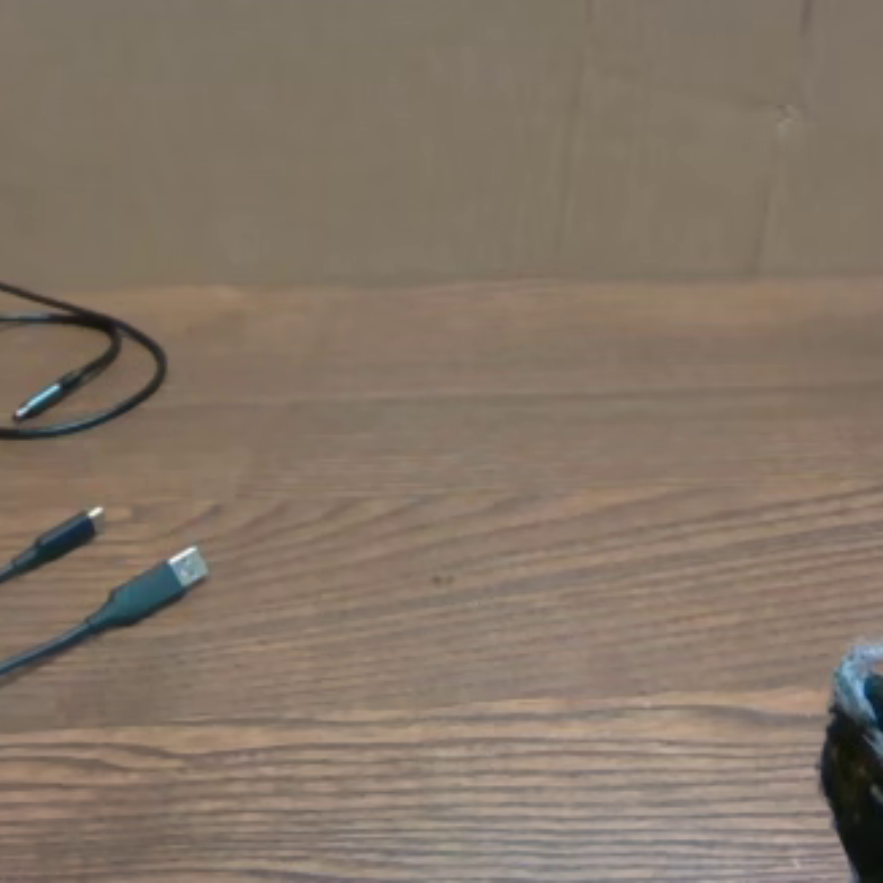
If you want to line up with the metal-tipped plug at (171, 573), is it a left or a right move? left
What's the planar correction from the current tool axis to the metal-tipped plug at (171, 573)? left 9.3 cm, then down 13.9 cm
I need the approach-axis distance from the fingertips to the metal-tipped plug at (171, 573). 20.6 cm
